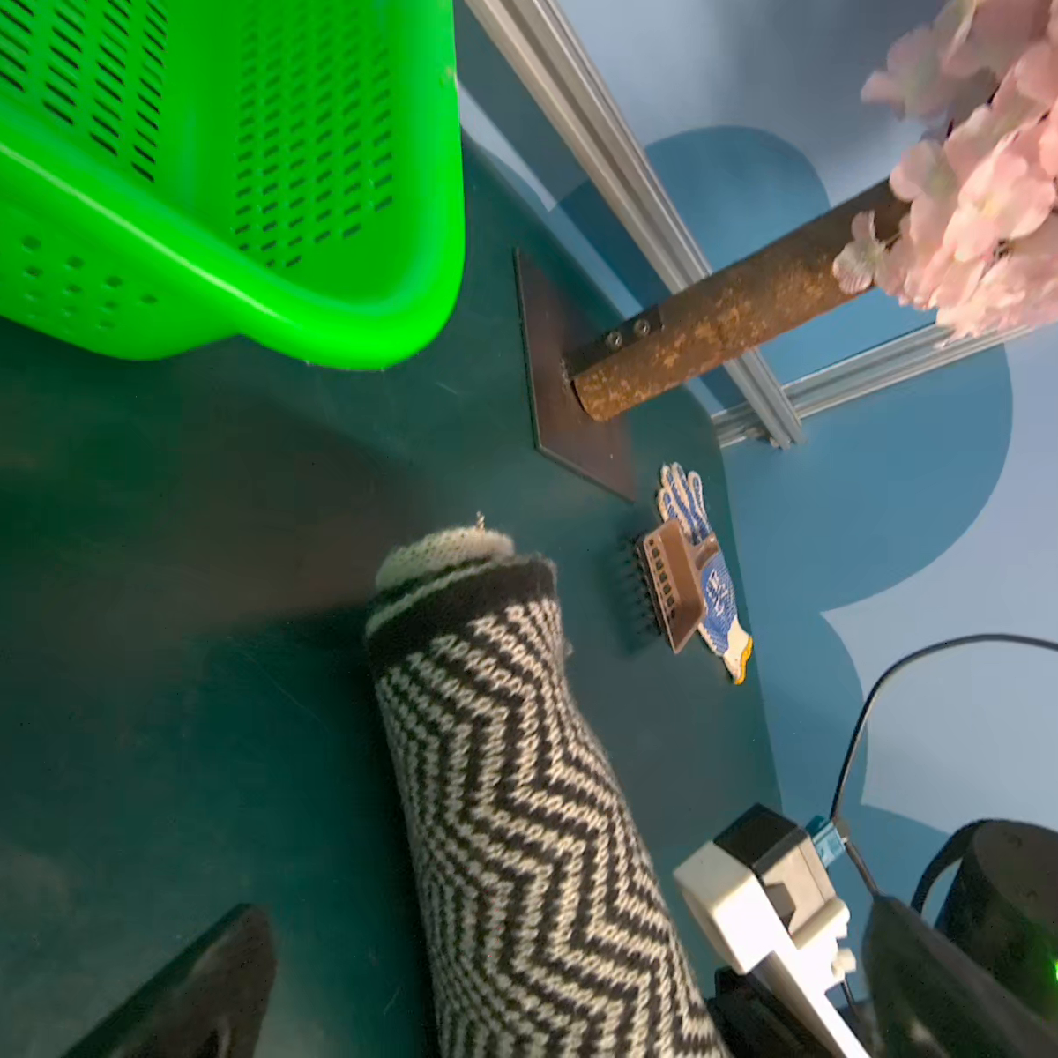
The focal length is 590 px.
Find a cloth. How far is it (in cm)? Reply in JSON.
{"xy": [562, 972], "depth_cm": 17.1}
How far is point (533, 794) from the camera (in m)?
0.182
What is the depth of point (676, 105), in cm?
40.1
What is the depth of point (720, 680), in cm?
56.6
